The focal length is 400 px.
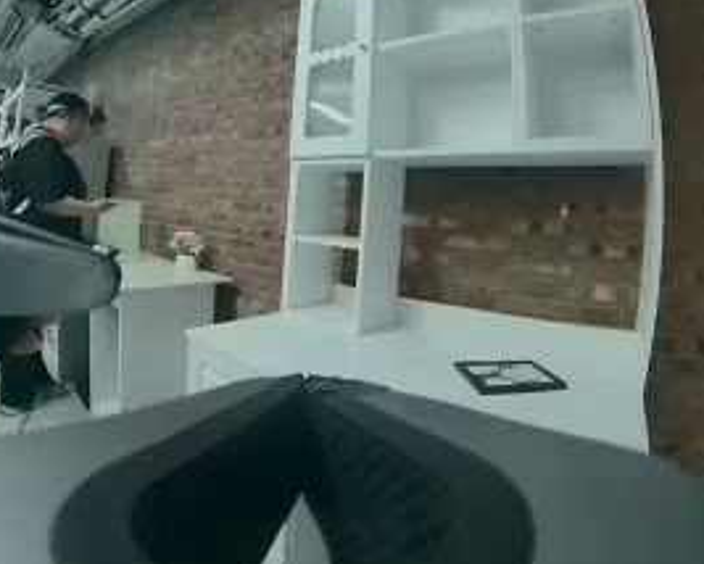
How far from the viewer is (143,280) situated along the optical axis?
160.7 centimetres

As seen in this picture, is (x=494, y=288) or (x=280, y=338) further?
(x=494, y=288)

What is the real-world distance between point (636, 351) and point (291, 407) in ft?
3.755

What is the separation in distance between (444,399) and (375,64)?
896 mm

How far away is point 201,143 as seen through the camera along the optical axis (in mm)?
1974

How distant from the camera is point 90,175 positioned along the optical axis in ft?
7.829

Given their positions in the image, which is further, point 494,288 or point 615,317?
point 494,288

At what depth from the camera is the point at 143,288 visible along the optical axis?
1493 millimetres

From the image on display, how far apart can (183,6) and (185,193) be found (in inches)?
50.62

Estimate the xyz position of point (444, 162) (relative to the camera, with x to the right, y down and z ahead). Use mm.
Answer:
(271, -333, 1103)

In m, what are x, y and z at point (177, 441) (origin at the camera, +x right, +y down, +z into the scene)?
(-0.032, 0.032, 0.074)

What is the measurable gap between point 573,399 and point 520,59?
77.3 centimetres

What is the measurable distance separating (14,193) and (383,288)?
5.069ft

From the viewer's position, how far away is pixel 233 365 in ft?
3.117

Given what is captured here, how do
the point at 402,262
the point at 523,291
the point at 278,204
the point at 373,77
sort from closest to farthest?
the point at 373,77 < the point at 523,291 < the point at 402,262 < the point at 278,204

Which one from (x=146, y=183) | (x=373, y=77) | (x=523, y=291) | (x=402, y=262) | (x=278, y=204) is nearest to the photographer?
(x=373, y=77)

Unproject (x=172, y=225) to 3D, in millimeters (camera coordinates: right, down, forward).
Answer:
(-1035, -295, 2156)

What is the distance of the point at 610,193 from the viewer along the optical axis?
41.56 inches

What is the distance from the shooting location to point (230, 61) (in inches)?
71.10

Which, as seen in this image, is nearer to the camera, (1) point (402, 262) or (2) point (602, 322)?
(2) point (602, 322)

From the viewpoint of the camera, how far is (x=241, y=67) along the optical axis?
69.43 inches

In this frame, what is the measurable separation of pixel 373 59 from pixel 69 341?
209.0 cm

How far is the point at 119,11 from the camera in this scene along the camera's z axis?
2098 millimetres
